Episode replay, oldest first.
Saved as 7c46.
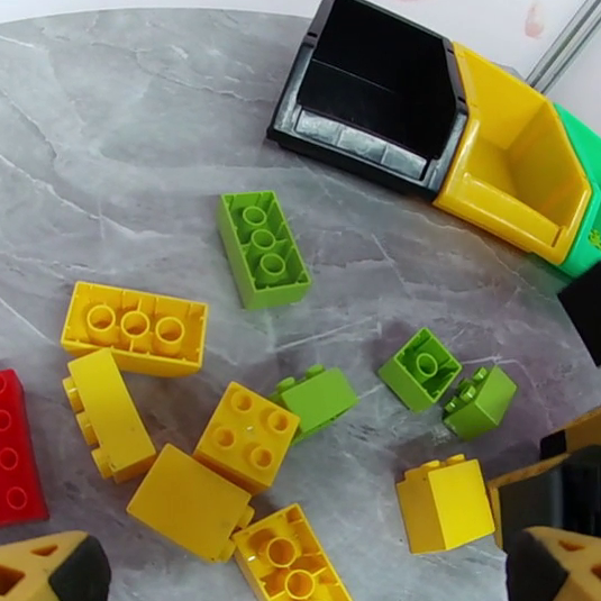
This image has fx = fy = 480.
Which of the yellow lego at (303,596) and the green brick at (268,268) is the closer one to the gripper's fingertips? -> yellow lego
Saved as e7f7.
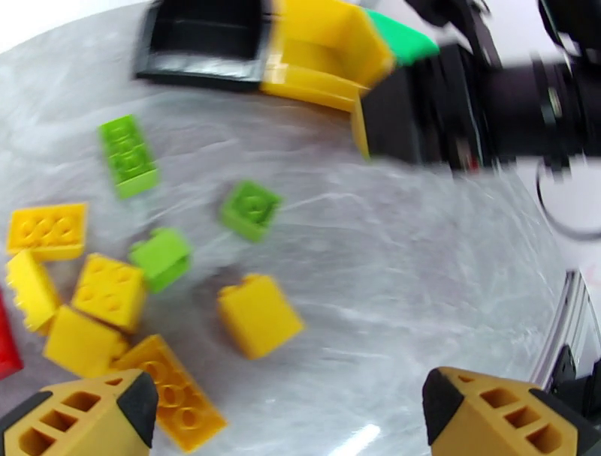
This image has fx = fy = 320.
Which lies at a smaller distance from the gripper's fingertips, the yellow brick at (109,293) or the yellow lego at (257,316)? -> yellow lego
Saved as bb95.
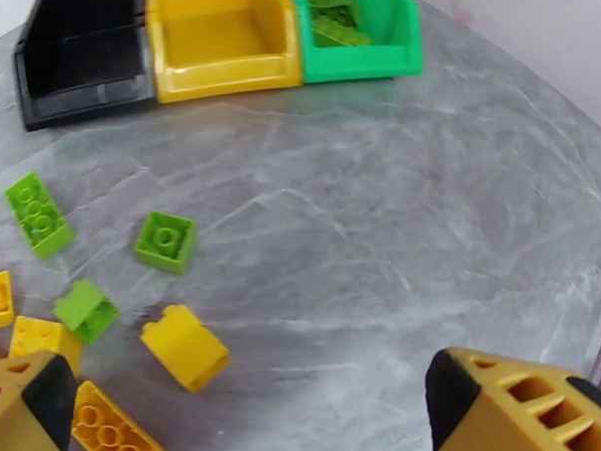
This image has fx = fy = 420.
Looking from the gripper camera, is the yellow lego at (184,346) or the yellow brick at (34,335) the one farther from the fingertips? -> yellow brick
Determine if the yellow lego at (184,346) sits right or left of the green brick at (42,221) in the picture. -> right
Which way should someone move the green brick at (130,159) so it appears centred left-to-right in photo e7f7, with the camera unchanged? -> right
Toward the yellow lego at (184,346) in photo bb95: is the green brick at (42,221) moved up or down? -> down
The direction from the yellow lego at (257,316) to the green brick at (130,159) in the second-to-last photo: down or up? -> up
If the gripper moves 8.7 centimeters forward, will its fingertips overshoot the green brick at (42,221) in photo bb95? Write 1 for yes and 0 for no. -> 0
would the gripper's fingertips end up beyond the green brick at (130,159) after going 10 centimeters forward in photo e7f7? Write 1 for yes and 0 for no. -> 0
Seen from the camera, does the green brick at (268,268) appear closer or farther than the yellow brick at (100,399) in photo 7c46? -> farther
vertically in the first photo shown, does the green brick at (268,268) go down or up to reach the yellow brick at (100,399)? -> down
